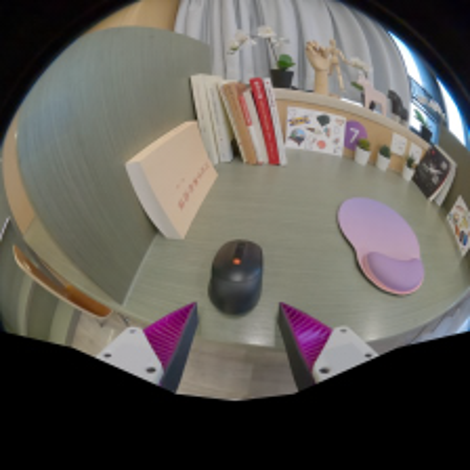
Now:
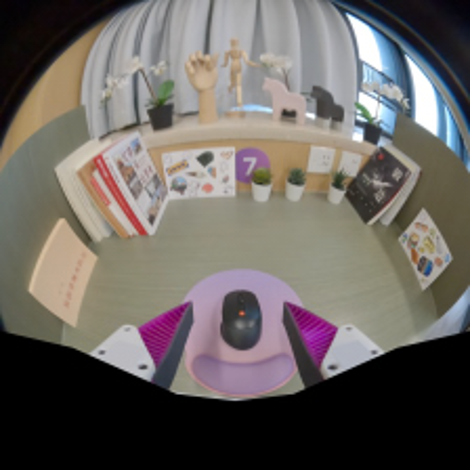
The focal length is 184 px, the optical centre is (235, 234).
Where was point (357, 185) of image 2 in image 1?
[419, 171]
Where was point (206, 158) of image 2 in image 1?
[324, 120]
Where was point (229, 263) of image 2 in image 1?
[360, 194]
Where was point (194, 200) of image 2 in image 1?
[308, 152]
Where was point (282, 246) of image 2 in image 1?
[387, 194]
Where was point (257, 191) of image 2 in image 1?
[359, 155]
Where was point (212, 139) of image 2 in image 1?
[331, 106]
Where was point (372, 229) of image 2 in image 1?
[431, 205]
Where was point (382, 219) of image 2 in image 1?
[436, 199]
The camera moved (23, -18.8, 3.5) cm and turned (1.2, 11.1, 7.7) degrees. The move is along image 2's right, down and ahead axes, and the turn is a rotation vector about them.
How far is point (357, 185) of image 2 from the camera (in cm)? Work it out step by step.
Match in image 1: (419, 171)
Lens distortion: too large to triangulate
Estimated depth ≈ 51.7 cm
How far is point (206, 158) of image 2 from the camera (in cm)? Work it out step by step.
Match in image 1: (324, 120)
Lens distortion: too large to triangulate
Estimated depth ≈ 48.6 cm
